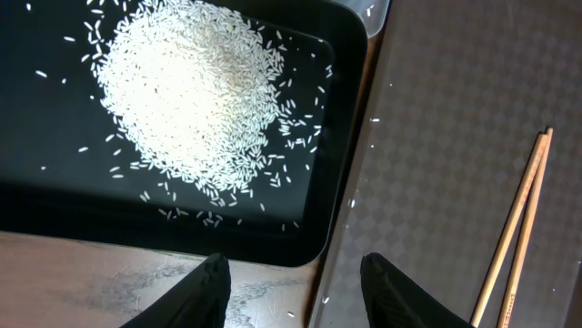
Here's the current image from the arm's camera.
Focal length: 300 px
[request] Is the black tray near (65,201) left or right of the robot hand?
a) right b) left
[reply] b) left
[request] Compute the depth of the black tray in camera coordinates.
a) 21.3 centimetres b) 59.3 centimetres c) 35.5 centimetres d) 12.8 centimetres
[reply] a) 21.3 centimetres
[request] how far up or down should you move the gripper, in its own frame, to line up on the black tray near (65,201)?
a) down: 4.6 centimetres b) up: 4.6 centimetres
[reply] a) down: 4.6 centimetres
